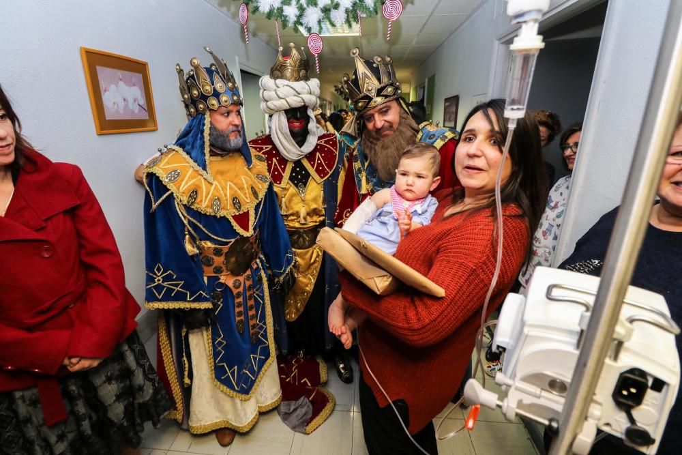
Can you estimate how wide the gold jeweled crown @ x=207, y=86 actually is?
about 23 centimetres
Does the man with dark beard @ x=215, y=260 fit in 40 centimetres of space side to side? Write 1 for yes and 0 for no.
0
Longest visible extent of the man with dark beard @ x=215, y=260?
about 164 centimetres
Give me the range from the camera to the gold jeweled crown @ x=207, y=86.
about 151 centimetres
